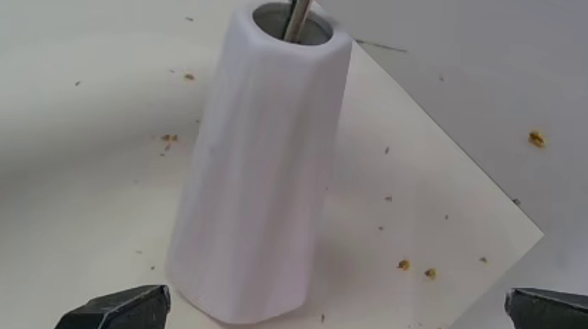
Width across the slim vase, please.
56mm

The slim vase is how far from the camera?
218mm

